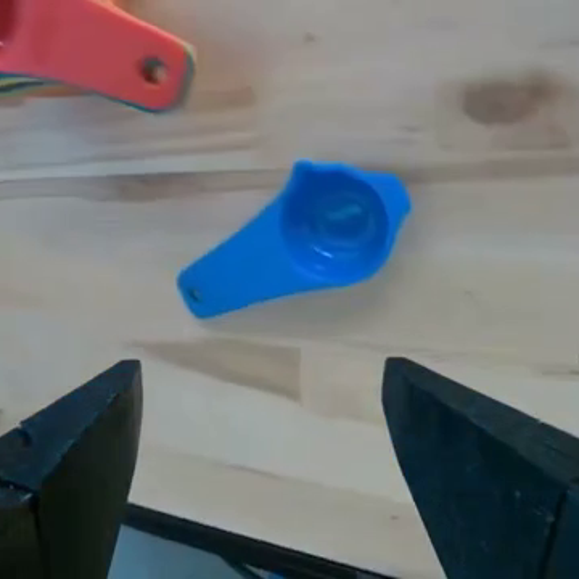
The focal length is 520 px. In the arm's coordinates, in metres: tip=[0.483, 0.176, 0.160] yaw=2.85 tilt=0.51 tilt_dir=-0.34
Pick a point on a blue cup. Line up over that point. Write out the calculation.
Blue cup: at (304, 242)
Where the gripper would land: (410, 233)
Error right in the picture ~ -0.045 m
Error up in the picture ~ -0.006 m
Picture right, in the arm's axes = (cos(yaw), sin(yaw)) = (cos(2.85), sin(2.85)) = (-0.958, 0.287)
Picture up, in the arm's axes = (-sin(yaw), cos(yaw)) = (-0.287, -0.958)
Move = error right * picture right + error up * picture up = -0.045 * (-0.958, 0.287) + (-0.006) * (-0.287, -0.958) = (0.045, -0.007) m
Goal = tip + move = (0.483, 0.176) + (0.045, -0.007) = (0.528, 0.169) m
Distance to move = sqrt(0.045**2 + (-0.007)**2) = 0.046 m
Lined up already (within 0.02 m)? 0.046 >= 0.02, so no
